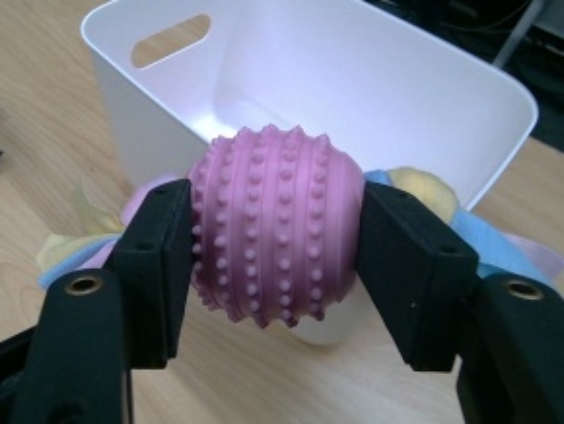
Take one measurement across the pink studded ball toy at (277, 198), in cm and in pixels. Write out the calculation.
Physical size: about 5.3 cm
Endpoints: (277, 129), (277, 318)
Size in the image = 318 - 129 = 189 px
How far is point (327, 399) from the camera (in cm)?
28.1
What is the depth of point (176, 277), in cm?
8.3
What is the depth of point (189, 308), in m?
0.314
